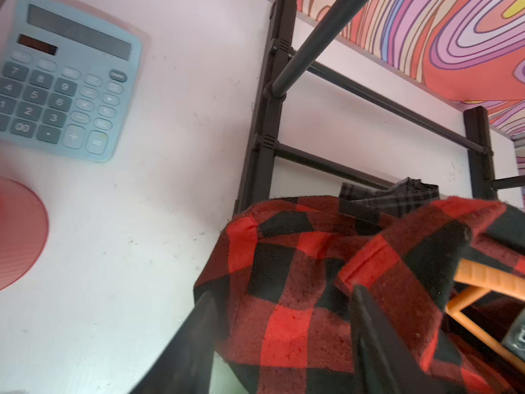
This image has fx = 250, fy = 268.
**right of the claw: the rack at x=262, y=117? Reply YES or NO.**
NO

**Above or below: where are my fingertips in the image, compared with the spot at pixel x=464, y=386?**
above

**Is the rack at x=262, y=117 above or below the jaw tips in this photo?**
above

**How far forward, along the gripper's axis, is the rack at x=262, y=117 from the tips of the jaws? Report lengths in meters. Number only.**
0.289

